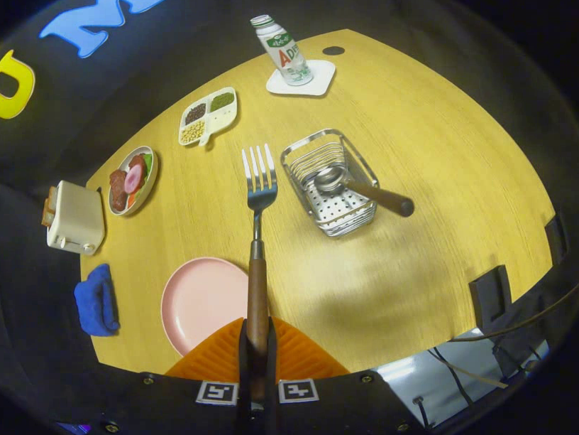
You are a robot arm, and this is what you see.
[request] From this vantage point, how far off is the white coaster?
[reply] approximately 15.4 inches
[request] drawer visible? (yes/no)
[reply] no
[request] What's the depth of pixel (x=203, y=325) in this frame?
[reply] approximately 12.6 inches
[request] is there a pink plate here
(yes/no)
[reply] yes
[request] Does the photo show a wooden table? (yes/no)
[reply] yes
